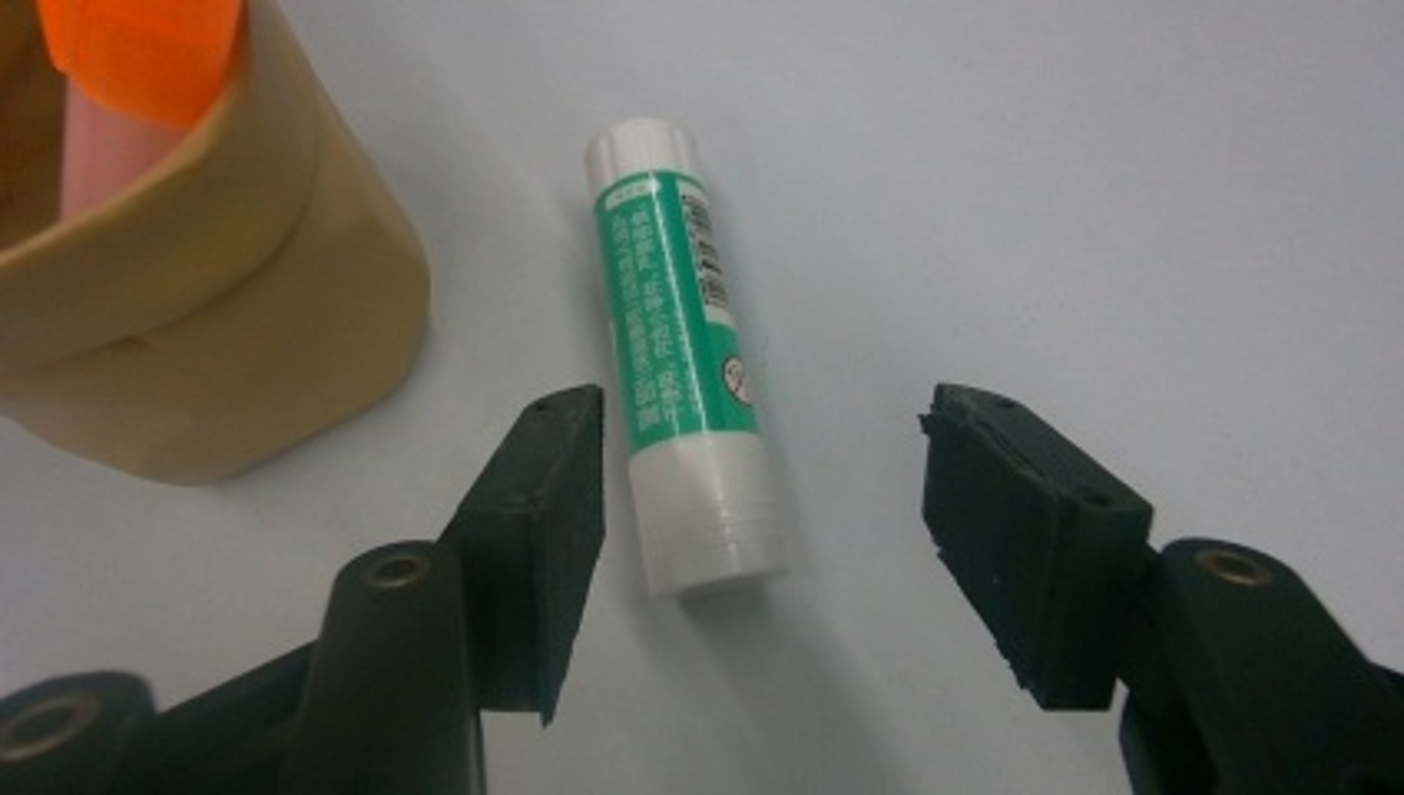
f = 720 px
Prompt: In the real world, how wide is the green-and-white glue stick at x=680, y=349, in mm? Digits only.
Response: 23

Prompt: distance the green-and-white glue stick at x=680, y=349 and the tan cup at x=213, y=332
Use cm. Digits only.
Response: 7.1

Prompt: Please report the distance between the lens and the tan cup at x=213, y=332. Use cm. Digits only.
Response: 10.0

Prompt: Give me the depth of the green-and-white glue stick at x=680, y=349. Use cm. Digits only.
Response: 13.0

